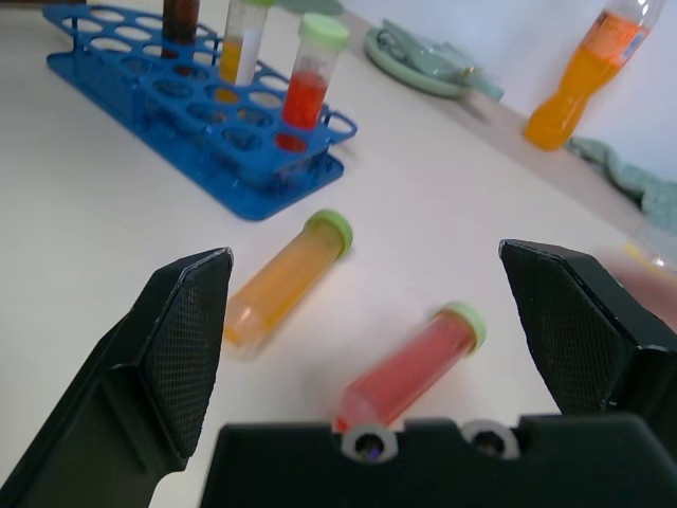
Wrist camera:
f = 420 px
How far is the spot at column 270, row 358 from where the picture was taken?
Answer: 22.7 cm
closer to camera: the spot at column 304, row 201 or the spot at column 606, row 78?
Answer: The spot at column 304, row 201
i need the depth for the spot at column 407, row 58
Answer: 62.3 cm
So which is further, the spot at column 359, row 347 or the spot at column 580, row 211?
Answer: The spot at column 580, row 211
